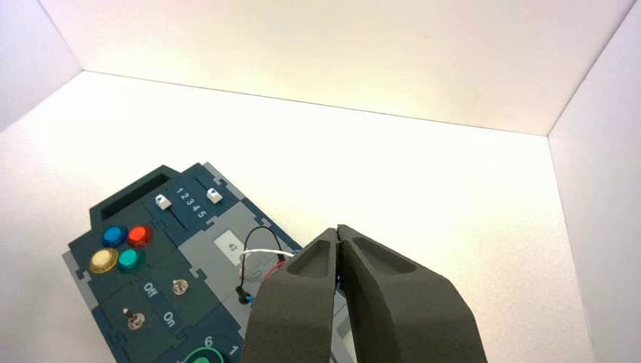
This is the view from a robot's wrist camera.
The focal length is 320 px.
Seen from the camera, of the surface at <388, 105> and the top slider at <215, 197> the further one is the surface at <388, 105>.
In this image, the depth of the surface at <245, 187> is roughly 56.8 cm.
